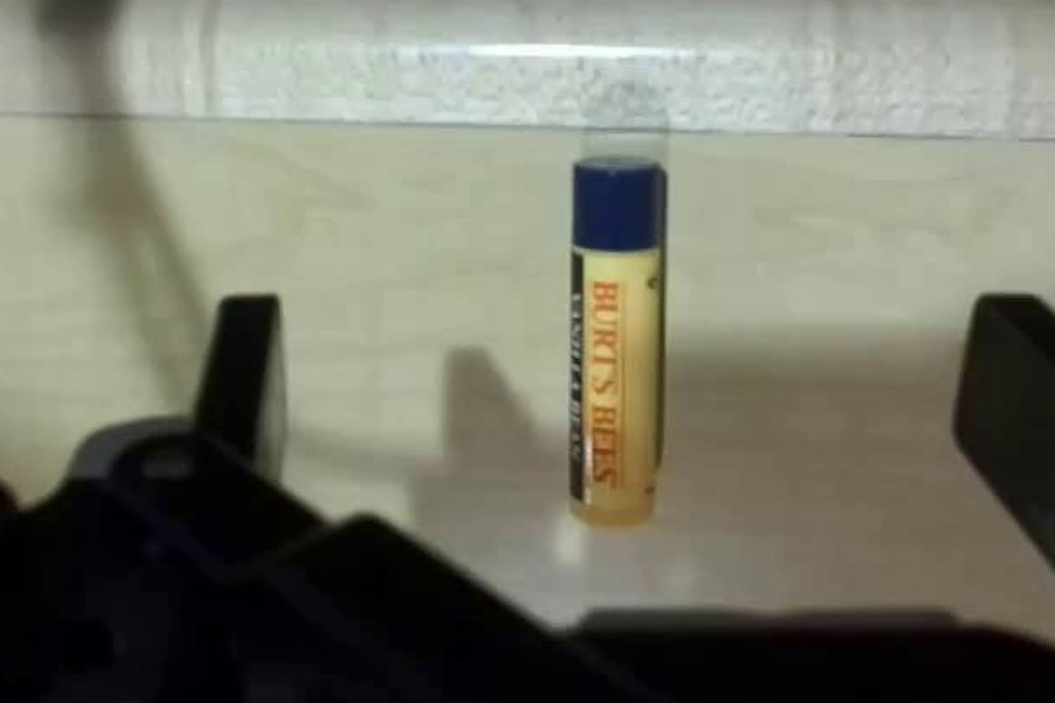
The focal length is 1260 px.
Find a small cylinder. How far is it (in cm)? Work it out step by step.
Location: (620, 184)
Endpoints: (571, 340), (662, 342)
Span in the image = sqrt((662 - 571)**2 + (342 - 340)**2) = 91 px
Actual span ~ 1.7 cm
Depth = focal length * actual span / span in the image = 1260 * 1.7 / 91 = 23.5 cm
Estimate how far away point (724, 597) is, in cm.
25.1
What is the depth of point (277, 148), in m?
0.251
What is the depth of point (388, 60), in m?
0.243
